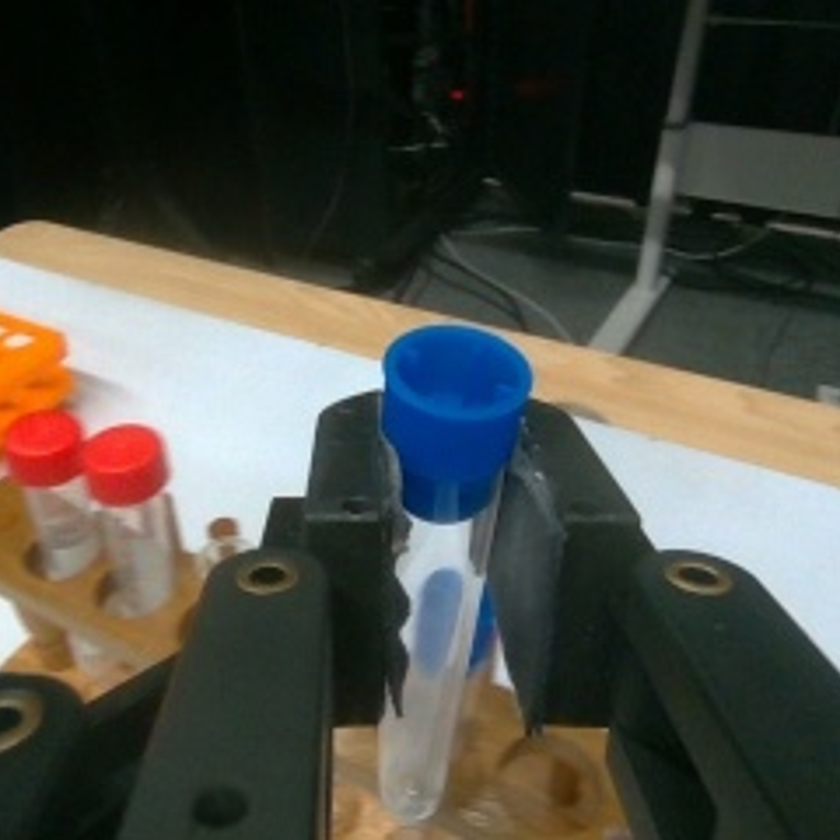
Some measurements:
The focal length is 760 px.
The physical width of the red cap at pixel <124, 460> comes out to 2 centimeters.
